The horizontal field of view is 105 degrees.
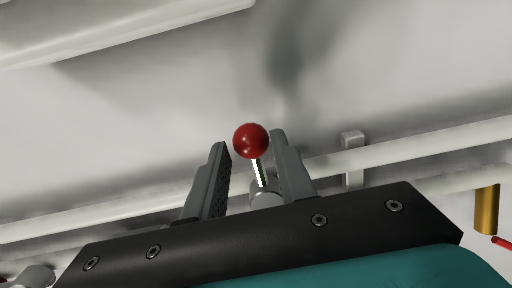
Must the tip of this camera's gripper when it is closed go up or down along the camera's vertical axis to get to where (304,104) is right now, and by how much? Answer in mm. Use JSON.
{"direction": "up", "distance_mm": 41}

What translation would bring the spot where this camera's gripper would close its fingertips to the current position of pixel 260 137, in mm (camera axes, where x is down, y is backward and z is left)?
(-7, 5, -8)

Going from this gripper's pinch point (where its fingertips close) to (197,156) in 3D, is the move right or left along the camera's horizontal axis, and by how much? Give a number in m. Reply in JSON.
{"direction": "left", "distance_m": 0.061}

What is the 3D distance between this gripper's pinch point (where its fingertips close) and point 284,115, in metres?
0.07

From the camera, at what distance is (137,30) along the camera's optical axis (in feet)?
0.39

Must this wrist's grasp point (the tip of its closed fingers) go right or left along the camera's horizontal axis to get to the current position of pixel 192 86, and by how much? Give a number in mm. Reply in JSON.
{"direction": "left", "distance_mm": 54}

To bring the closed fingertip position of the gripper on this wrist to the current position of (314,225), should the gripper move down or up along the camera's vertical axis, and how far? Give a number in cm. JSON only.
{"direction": "down", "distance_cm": 2.1}

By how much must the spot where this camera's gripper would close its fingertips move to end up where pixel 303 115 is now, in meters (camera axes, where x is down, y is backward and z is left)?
(-0.031, -0.052, -0.053)

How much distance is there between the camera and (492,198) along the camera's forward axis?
21.5 cm

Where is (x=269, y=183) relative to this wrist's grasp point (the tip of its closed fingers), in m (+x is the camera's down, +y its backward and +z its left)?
(0.033, -0.027, -0.017)

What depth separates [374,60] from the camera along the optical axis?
0.18 metres

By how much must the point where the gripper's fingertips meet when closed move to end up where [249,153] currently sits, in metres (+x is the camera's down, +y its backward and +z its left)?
(0.005, 0.004, 0.000)

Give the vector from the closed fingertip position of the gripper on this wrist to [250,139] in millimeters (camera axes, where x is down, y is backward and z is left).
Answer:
(-5, 8, -1)

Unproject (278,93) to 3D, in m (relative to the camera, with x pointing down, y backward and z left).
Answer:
(-0.049, -0.192, -0.022)

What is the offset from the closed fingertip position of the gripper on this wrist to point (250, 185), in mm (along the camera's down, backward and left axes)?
(38, -38, 1)

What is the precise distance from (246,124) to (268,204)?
75 millimetres

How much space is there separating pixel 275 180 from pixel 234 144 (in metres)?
0.06

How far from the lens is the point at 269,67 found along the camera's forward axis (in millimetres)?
181

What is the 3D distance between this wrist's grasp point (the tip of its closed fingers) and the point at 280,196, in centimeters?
5.5
